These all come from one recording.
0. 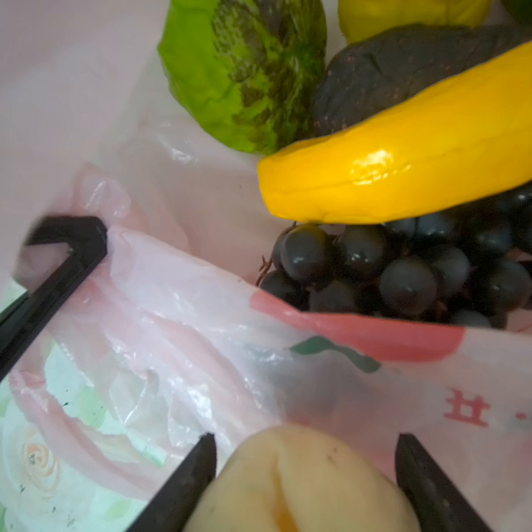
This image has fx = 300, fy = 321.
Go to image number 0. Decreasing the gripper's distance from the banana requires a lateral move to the right.
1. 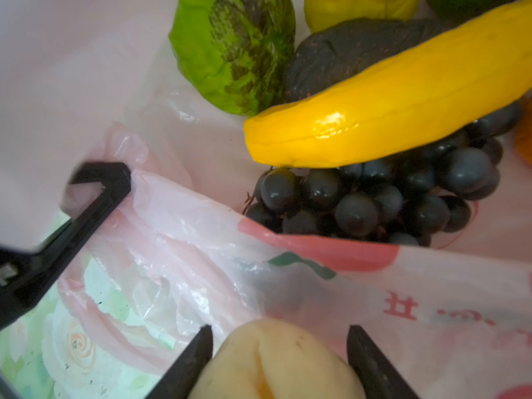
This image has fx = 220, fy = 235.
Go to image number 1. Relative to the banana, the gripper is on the left.
